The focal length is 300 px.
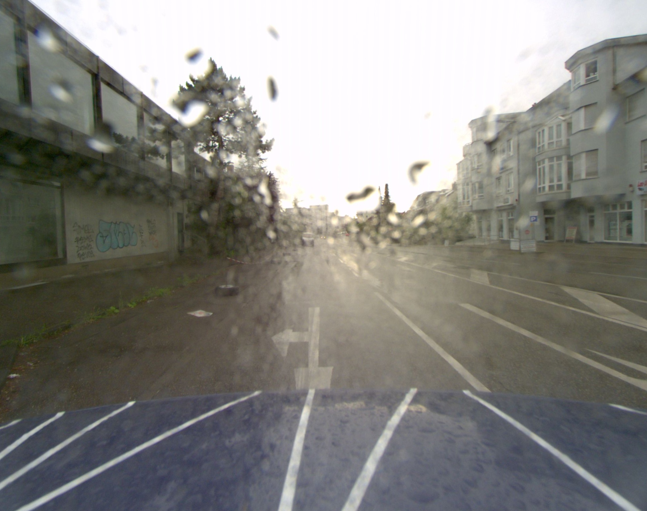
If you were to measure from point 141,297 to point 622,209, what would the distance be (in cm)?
2570

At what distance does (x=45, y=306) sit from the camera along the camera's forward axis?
21.6 feet

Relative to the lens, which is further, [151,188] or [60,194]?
[151,188]

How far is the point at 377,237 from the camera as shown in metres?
66.0

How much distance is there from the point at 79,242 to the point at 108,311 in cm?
580

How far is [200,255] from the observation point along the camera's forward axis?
16.4 metres

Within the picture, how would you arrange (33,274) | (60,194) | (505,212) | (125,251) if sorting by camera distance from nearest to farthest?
(33,274), (60,194), (125,251), (505,212)

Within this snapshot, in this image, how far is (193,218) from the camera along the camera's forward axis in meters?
19.5

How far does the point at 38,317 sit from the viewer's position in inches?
227

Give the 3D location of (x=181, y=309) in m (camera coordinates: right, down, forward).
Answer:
(-3.30, 1.23, 6.90)

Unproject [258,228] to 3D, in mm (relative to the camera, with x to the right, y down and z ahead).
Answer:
(-6259, -2575, 28226)

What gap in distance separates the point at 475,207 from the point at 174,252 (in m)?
28.1

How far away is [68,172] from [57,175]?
0.61 metres

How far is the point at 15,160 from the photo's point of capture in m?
7.03

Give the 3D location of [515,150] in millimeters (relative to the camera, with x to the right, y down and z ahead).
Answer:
(15463, -8529, 24473)

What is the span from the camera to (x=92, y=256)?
430 inches

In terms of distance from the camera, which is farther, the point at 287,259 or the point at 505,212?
the point at 505,212

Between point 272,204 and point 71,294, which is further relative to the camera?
point 272,204

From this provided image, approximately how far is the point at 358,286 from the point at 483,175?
2599 cm

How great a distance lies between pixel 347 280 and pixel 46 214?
37.7 feet

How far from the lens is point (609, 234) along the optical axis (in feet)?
70.6

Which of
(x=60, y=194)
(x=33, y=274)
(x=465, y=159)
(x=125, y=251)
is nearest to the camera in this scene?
(x=33, y=274)

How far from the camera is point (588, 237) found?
71.2ft
